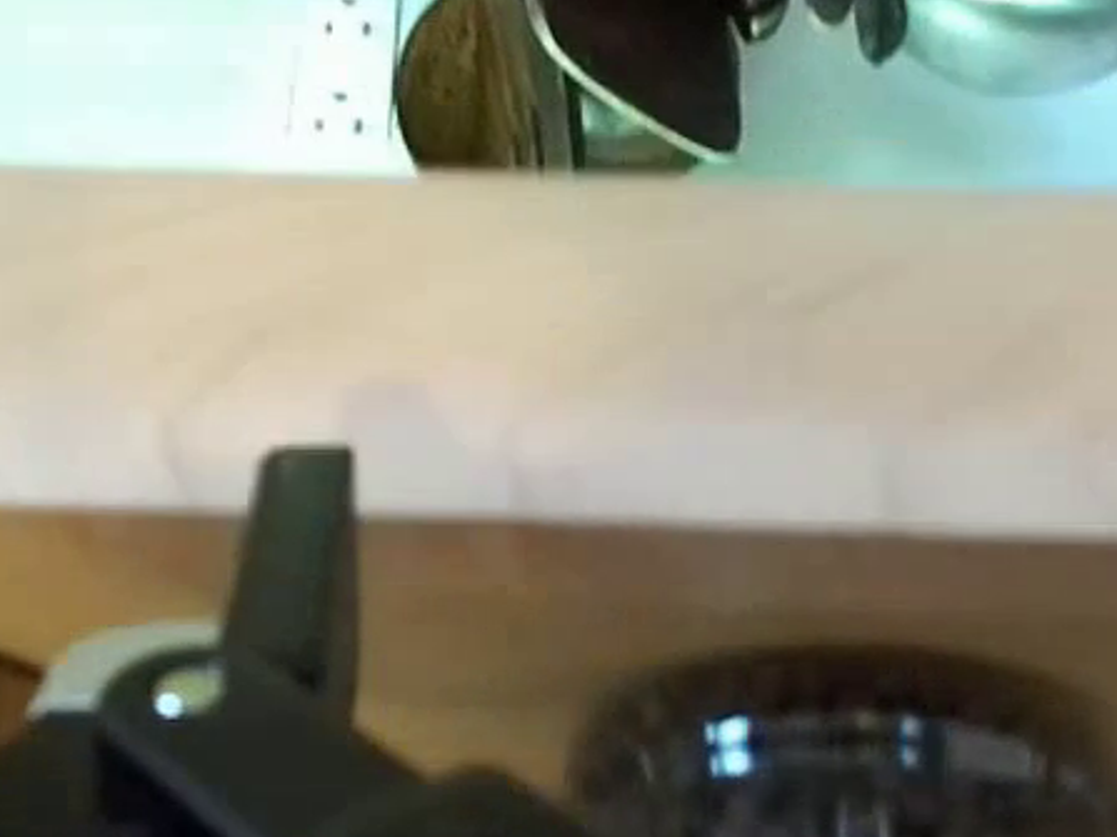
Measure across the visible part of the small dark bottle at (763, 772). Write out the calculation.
Actual span ≈ 6.6 cm
Endpoints: (565, 768), (1115, 781)
Span in pixels = √((1115 − 565)² + (781 − 768)²) = 550 px
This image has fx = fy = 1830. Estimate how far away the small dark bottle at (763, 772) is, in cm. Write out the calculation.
Distance = focal length × actual span / span in pixels = 1830 × 6.6 / 550 = 22.0 cm
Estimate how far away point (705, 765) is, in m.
0.209
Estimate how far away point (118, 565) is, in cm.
19.0
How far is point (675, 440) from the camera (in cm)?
17.9
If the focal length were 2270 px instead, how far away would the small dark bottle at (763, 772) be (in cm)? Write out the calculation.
Distance = focal length × actual span / span in pixels = 2270 × 6.6 / 550 = 27.2 cm
